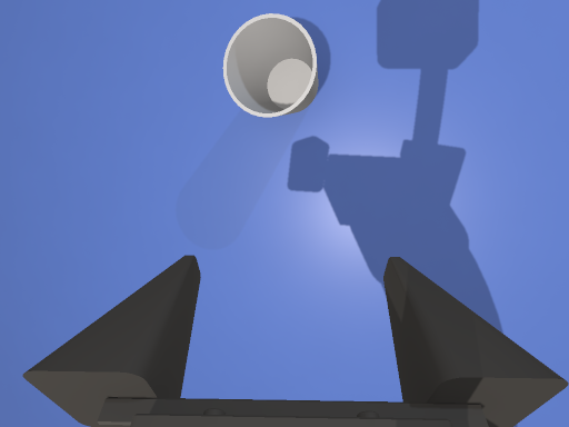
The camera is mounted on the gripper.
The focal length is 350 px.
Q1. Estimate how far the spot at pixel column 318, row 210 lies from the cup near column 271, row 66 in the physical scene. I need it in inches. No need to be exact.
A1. ~6 in

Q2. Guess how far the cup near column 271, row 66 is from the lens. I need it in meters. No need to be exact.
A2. It's 0.34 m away.

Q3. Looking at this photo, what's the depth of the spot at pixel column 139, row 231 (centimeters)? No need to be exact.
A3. The spot at pixel column 139, row 231 sits about 42 cm away.

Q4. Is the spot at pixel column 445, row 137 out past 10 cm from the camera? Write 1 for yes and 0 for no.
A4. 1

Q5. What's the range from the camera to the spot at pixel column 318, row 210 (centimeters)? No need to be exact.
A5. 36 cm from the camera.

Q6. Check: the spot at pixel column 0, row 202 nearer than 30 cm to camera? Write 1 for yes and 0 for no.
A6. 0

